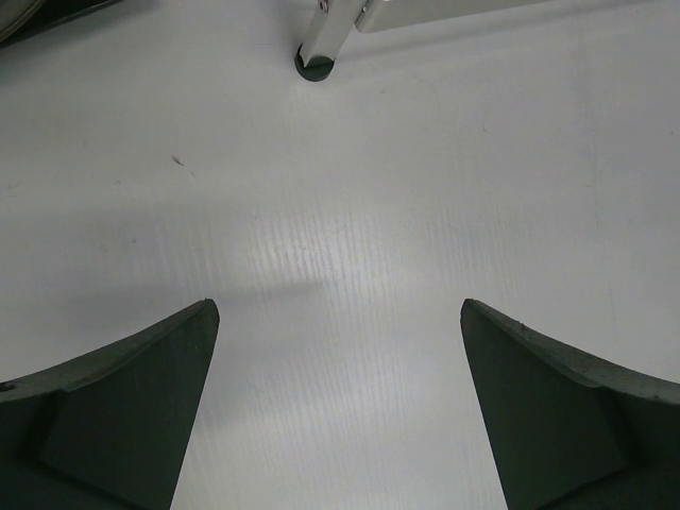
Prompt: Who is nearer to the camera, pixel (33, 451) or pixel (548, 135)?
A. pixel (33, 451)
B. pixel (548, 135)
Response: A

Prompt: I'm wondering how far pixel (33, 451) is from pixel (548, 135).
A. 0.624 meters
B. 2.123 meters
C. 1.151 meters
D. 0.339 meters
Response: D

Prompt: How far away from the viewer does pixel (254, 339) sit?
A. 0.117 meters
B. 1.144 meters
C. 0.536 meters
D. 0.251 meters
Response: D

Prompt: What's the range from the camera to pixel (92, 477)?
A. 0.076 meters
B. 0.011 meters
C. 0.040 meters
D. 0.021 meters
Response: A

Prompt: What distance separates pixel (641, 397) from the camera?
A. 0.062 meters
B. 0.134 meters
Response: A

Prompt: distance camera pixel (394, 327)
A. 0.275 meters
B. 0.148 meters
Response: A

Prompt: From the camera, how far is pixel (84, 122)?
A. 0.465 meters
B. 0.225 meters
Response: B

